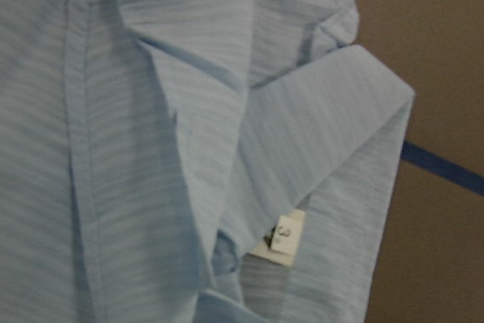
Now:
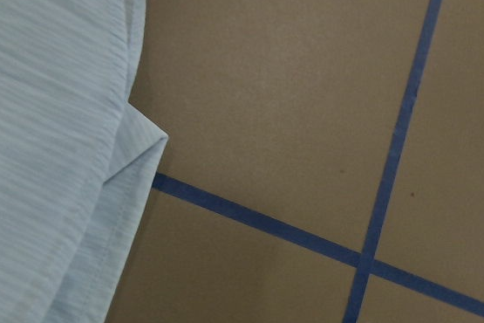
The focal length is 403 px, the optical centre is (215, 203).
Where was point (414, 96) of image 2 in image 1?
out of view
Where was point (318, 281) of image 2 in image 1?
out of view
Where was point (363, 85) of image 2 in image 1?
out of view
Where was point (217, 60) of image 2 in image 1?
out of view
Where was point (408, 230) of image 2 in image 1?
out of view
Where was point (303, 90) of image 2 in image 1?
out of view
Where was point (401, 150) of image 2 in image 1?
out of view
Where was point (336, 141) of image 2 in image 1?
out of view
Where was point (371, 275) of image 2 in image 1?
out of view
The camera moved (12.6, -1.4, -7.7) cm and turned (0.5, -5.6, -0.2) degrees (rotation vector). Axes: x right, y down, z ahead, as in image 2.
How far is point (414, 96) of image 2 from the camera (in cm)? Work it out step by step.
Match in image 1: out of view, so can't triangulate
Depth ≈ 30.8 cm
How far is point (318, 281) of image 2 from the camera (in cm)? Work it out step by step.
Match in image 1: out of view, so can't triangulate
Depth ≈ 27.3 cm
